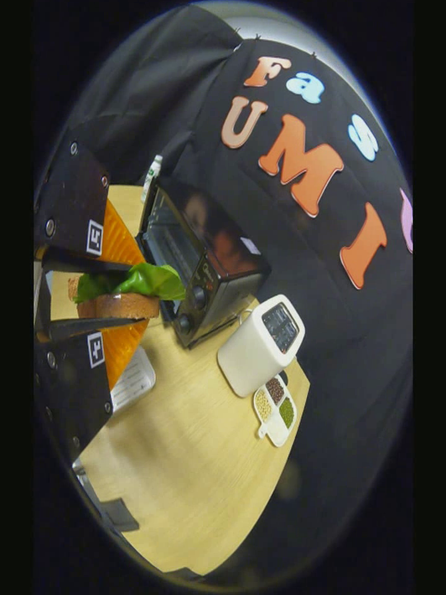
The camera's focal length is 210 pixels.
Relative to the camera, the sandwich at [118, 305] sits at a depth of 105 millimeters.
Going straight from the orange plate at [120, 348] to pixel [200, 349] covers 289 millimeters.
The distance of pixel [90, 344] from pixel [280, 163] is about 708 millimeters.
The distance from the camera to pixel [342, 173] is 403 millimeters.
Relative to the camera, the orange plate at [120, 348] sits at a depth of 100 millimeters.
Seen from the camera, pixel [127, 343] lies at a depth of 108 millimeters.
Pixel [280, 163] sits 541 millimeters from the camera.
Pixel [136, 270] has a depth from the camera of 113 millimeters.
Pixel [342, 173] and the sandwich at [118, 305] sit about 617 millimeters from each other.
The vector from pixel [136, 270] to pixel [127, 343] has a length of 45 millimeters.
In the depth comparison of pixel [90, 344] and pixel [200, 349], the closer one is pixel [90, 344].
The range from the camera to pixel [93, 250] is 70 millimeters.
